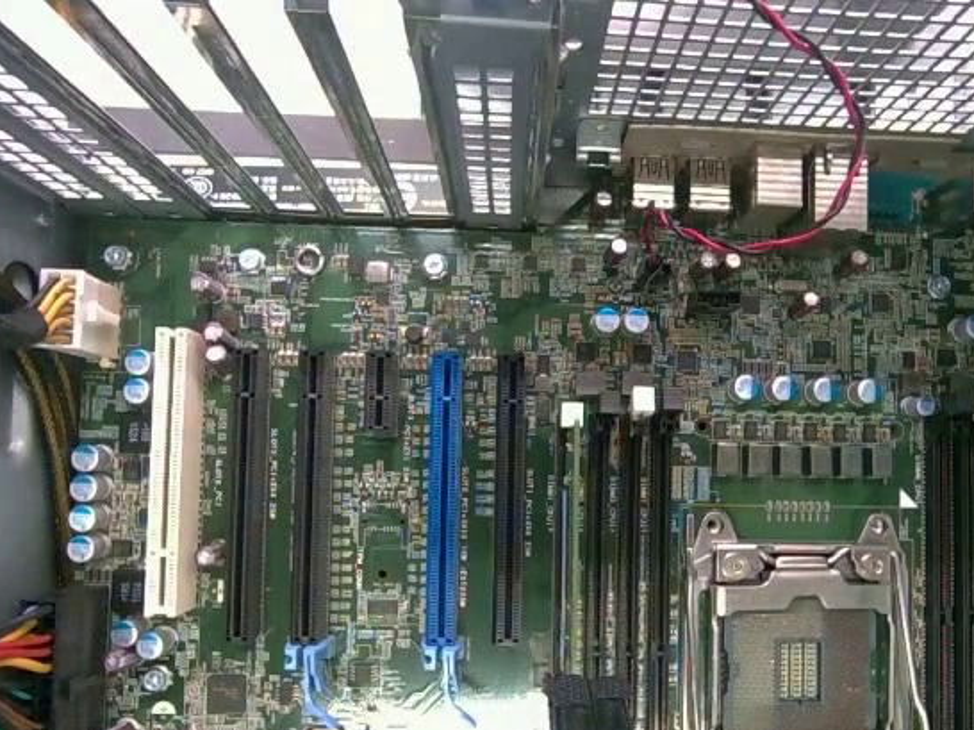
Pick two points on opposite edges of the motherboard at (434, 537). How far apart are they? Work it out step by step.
Real size ≈ 27.3 cm
Edges: (102, 539), (935, 535)
Size in pixels = √((935 − 102)² + (539 − 535)²) = 833 px
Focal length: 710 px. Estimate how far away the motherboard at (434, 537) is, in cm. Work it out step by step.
Distance from the camera = focal length × real size / size in pixels = 710 × 27.3 / 833 = 23.3 cm
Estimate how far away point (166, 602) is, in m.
0.21
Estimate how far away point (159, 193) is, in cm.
20.9
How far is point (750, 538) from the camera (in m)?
0.23
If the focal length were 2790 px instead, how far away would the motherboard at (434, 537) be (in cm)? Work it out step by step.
Distance from the camera = focal length × real size / size in pixels = 2790 × 27.3 / 833 = 91.4 cm
